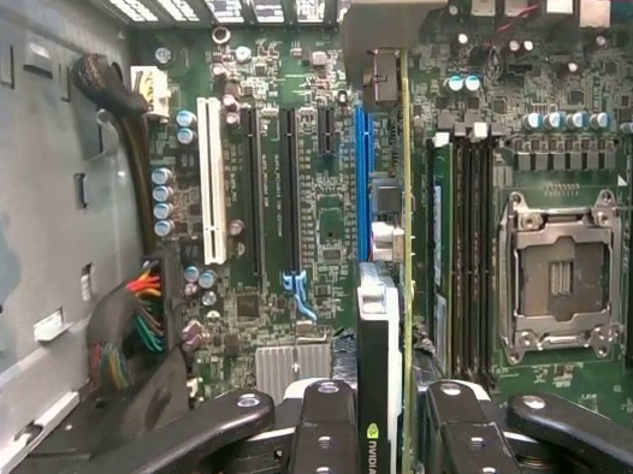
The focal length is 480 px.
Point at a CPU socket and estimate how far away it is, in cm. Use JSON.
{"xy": [557, 254], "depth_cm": 27.6}
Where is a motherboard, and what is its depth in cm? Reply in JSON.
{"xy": [549, 129], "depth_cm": 27.2}
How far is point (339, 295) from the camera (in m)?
0.269
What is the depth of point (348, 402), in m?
0.102
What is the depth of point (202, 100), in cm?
24.0
